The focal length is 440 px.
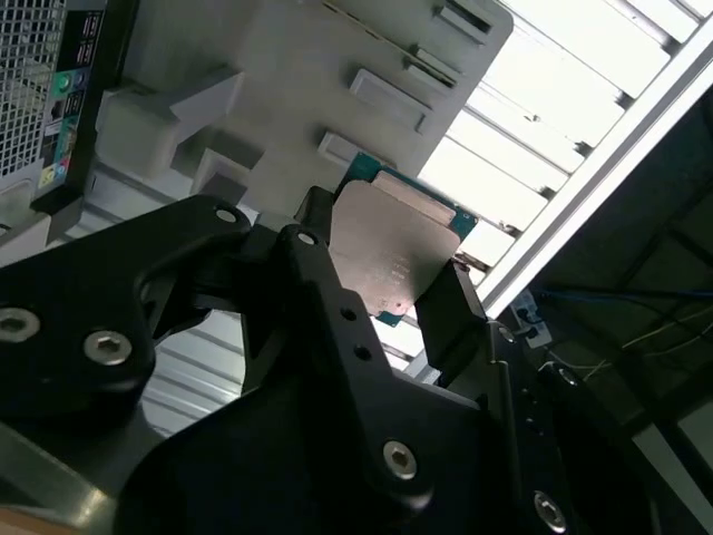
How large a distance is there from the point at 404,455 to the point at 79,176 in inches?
14.07

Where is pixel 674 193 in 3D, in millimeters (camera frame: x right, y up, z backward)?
(860, 193, -1172)

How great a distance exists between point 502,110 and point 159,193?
272mm

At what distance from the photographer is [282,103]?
310mm

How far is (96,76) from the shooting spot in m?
0.296

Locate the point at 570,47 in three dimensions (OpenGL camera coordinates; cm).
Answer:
(14.5, 14.6, -29.3)

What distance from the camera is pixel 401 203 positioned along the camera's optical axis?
135mm

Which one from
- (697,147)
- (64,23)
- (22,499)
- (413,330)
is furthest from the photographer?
(697,147)

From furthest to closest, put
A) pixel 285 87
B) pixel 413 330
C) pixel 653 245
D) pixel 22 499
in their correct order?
pixel 653 245 > pixel 413 330 > pixel 285 87 > pixel 22 499

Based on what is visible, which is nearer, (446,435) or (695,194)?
(446,435)

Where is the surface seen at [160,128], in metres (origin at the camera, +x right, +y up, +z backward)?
(-0.082, 0.058, -0.185)

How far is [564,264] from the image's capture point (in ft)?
4.239

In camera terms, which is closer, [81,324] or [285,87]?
[81,324]

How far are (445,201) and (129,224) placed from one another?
0.089 meters

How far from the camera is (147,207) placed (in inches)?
14.24

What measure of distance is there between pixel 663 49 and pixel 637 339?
1.388 m

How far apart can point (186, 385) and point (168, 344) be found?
56mm

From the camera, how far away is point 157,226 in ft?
0.294

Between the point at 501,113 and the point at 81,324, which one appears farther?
the point at 501,113

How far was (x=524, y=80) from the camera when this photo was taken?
0.304 m

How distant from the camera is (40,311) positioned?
0.061m

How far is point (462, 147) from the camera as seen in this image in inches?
12.91

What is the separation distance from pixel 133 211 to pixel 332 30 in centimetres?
21.5
